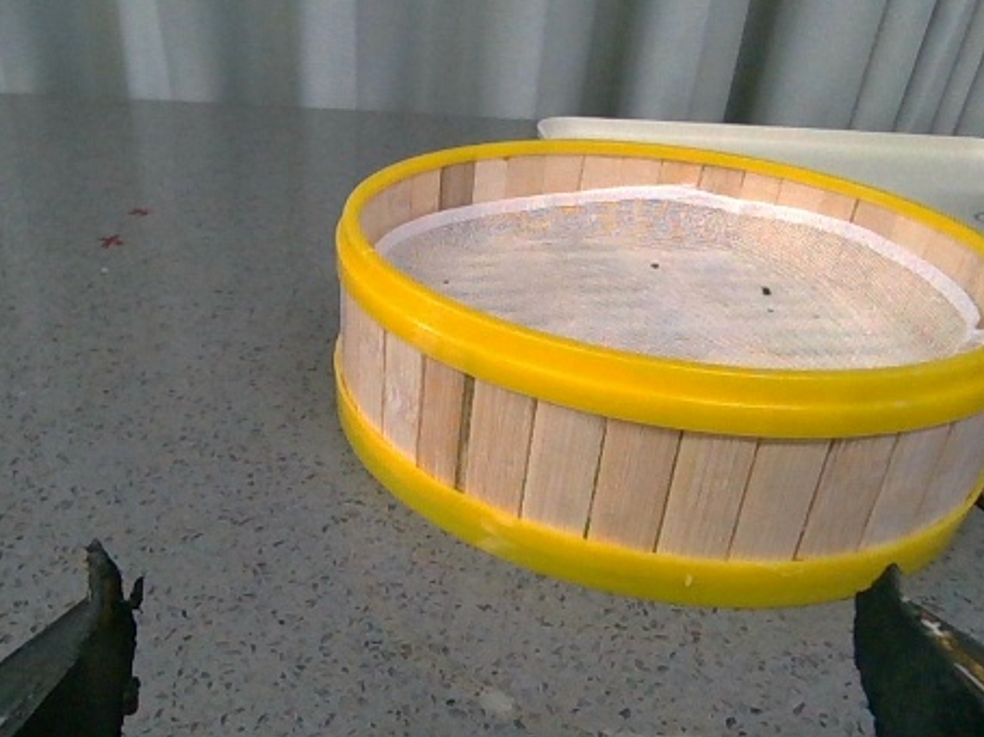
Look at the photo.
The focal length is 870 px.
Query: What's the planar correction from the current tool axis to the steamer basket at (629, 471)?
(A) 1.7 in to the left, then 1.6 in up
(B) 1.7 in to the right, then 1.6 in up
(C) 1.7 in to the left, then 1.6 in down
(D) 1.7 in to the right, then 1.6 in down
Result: (D)
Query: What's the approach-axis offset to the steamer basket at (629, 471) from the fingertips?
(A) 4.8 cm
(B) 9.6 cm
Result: (B)
